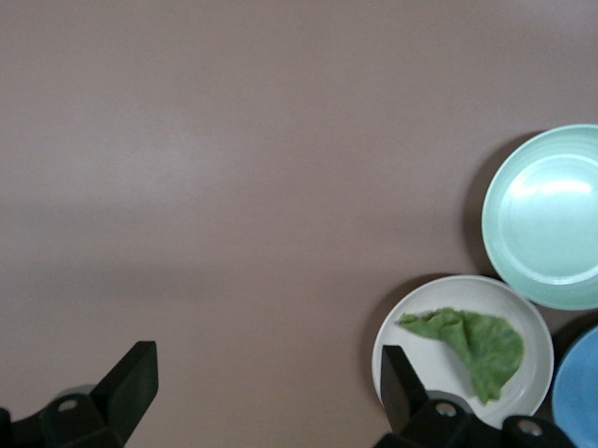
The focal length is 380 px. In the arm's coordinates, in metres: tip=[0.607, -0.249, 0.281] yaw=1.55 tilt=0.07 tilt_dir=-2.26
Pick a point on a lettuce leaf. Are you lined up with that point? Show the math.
Lettuce leaf: at (483, 340)
Spot straight below the gripper: (298, 260)
Error right in the picture ≈ 0.207 m
Error up in the picture ≈ -0.091 m
Picture right, in the arm's axes = (cos(yaw), sin(yaw)) = (cos(1.55), sin(1.55)) = (0.021, 1.000)
Picture up, in the arm's axes = (-sin(yaw), cos(yaw)) = (-1.000, 0.021)
Move = error right · picture right + error up · picture up = 0.207 · (0.021, 1.000) + (-0.091) · (-1.000, 0.021) = (0.095, 0.205) m
New position = tip + move = (0.607, -0.249) + (0.095, 0.205) = (0.702, -0.044) m
Distance to move = √(0.095² + 0.205²) = 0.226 m
Lined up (within 0.02 m)? 0.226 ≥ 0.02, so no
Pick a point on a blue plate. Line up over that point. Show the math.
Blue plate: at (579, 382)
Spot straight below the gripper: (298, 260)
Error right in the picture ≈ 0.317 m
Error up in the picture ≈ -0.144 m
Picture right, in the arm's axes = (cos(yaw), sin(yaw)) = (cos(1.55), sin(1.55)) = (0.021, 1.000)
Picture up, in the arm's axes = (-sin(yaw), cos(yaw)) = (-1.000, 0.021)
Move = error right · picture right + error up · picture up = 0.317 · (0.021, 1.000) + (-0.144) · (-1.000, 0.021) = (0.151, 0.314) m
New position = tip + move = (0.607, -0.249) + (0.151, 0.314) = (0.758, 0.065) m
Distance to move = √(0.151² + 0.314²) = 0.348 m
Lined up already (within 0.02 m)? 0.348 ≥ 0.02, so no
